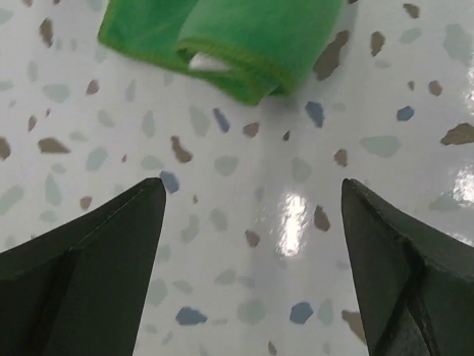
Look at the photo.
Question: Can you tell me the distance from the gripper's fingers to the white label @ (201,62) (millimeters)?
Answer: 61

